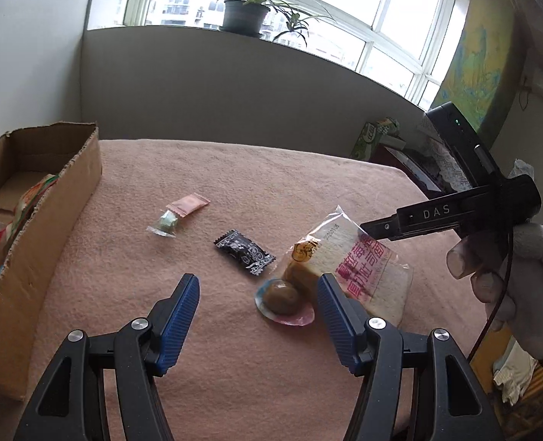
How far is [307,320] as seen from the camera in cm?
16.5

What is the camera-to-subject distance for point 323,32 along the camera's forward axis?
3.956ft

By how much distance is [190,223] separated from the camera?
213mm

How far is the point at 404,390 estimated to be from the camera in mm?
136

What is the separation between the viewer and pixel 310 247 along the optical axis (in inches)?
6.90

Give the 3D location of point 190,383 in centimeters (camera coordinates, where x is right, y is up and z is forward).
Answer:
(-4.8, -10.0, 11.2)

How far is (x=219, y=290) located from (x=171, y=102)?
67.7 cm

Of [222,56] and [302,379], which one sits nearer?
[302,379]

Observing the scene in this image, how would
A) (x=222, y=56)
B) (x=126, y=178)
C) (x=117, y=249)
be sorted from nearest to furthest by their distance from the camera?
(x=117, y=249), (x=126, y=178), (x=222, y=56)

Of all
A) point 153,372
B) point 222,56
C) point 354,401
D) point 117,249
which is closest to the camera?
point 153,372

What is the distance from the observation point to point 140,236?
0.182 meters

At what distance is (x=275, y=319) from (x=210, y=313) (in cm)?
4.7

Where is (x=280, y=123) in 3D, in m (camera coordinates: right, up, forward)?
(0.036, 0.355, 0.809)

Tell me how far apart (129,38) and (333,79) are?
0.709 metres

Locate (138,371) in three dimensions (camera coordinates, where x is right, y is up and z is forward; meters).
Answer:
(-0.039, -0.045, 0.050)

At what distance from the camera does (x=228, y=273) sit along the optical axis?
0.610ft

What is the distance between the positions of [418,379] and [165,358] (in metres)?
0.091

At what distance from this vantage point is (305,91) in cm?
74.5

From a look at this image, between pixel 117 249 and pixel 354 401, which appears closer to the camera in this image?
pixel 354 401

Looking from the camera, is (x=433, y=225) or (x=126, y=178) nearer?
(x=433, y=225)

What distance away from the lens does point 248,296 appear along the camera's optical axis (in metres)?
0.173

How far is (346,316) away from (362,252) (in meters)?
0.117

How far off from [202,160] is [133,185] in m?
0.102
